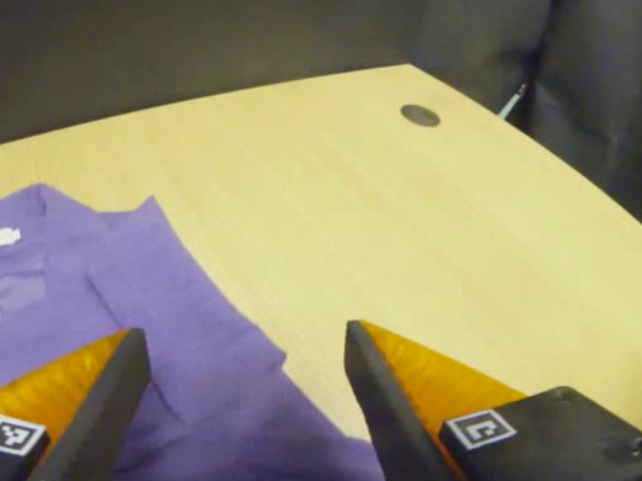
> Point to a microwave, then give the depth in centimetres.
I can't tell, because I don't see any microwave.
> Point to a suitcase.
I can't spot any suitcase.
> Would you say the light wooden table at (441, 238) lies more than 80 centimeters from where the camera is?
no
